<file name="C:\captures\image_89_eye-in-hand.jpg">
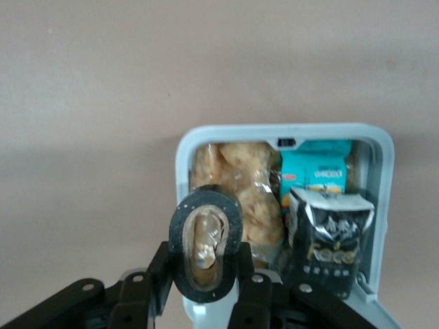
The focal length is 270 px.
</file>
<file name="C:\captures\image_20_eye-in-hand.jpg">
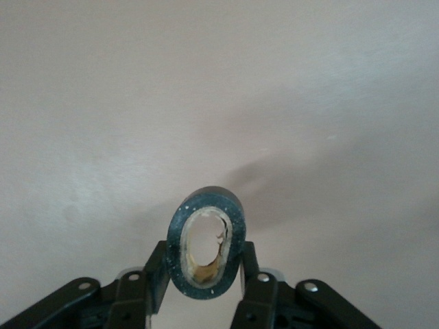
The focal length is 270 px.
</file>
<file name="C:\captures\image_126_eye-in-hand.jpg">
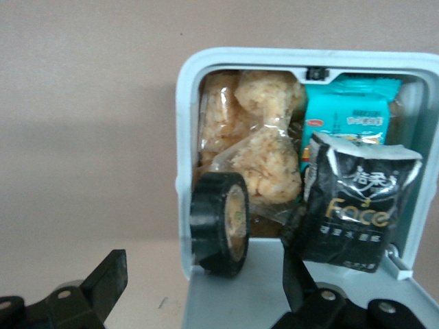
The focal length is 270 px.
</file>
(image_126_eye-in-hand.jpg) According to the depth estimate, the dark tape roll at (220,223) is 14.3 cm from the camera.
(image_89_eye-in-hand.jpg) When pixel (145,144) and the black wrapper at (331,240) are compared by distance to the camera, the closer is the black wrapper at (331,240).
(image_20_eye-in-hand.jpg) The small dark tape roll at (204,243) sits 23.0 cm from the camera.
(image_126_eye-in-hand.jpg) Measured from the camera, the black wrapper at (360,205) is 14.3 cm away.
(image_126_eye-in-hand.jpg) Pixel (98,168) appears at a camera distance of 27.7 cm.
